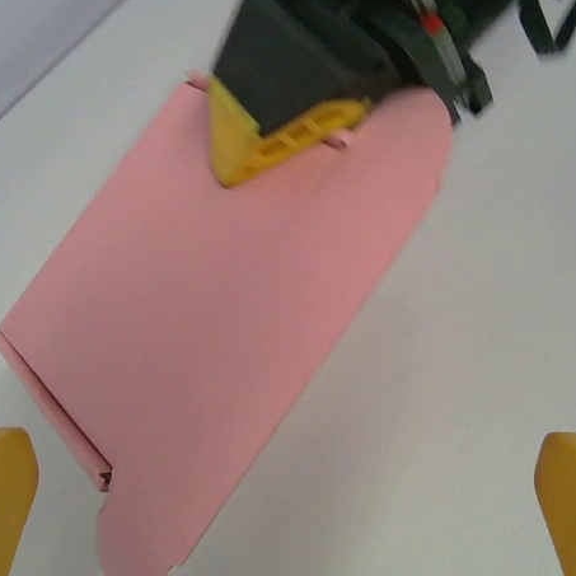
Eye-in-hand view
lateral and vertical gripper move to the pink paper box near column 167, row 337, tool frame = Left by 5 cm / down by 3 cm.
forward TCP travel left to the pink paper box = 9 cm.
